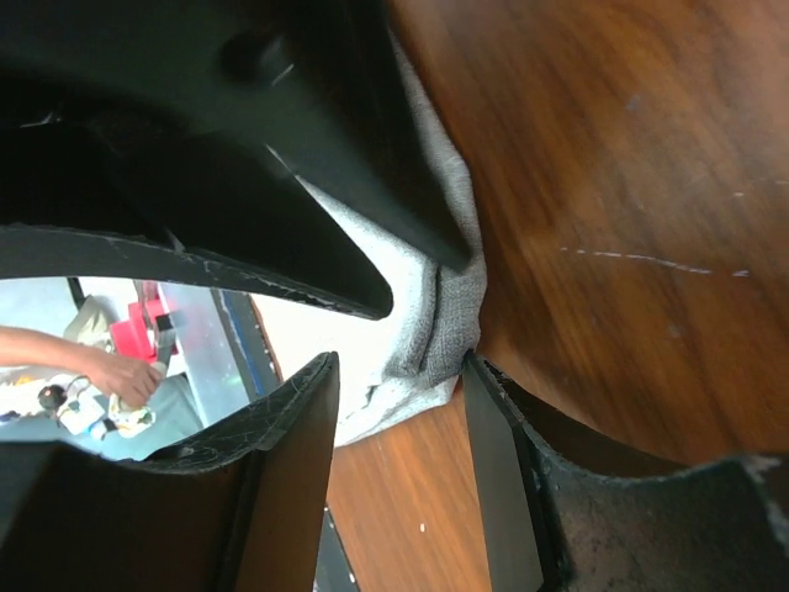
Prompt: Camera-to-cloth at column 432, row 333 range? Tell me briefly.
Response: Estimated at 159 mm.

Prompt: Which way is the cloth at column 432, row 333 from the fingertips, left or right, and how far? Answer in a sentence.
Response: My estimate is 10 mm right.

